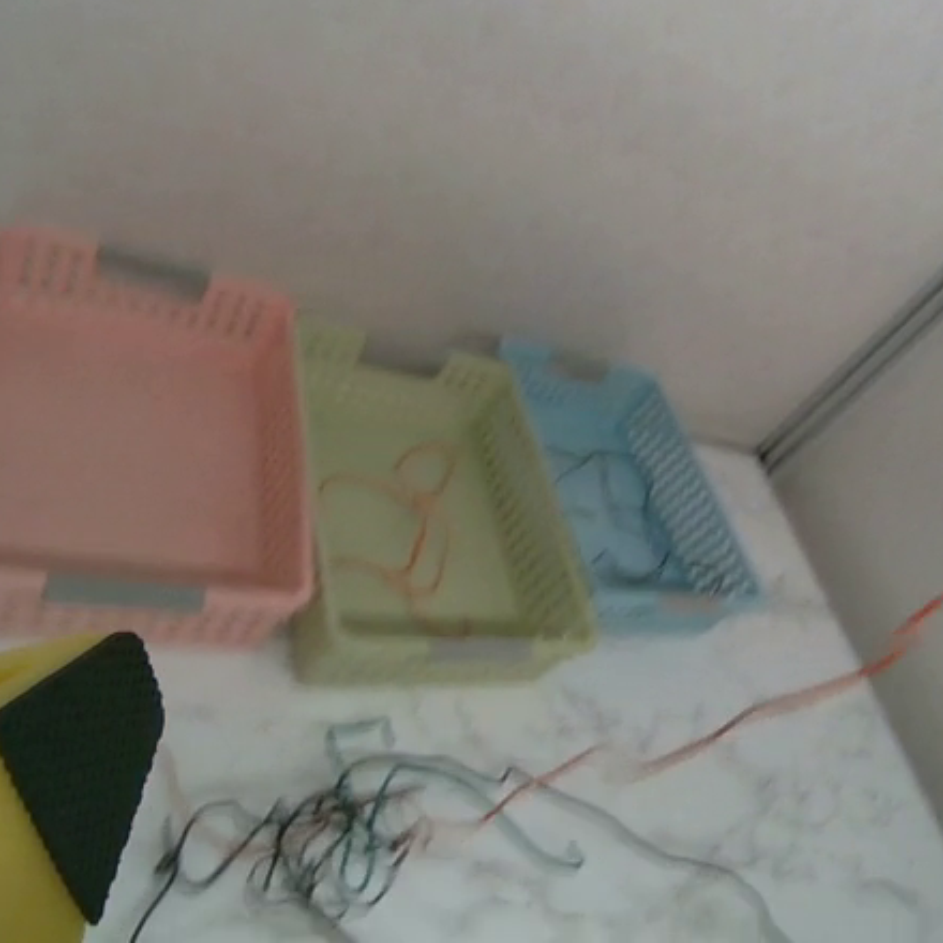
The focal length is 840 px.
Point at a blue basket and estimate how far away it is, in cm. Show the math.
Position in the image: (665, 562)
Edge pixels: (589, 361), (689, 632)
Span in pixels = sqrt((689 - 589)^2 + (632 - 361)^2) = 289 px
Real span ≈ 29.7 cm
Depth = focal length * real span / span in pixels = 840 * 29.7 / 289 = 86.3 cm
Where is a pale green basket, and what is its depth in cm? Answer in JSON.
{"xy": [513, 584], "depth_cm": 71.0}
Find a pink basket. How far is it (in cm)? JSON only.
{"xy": [114, 483], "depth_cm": 57.9}
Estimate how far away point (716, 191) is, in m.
0.786
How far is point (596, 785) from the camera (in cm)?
63.5
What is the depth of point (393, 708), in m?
0.587
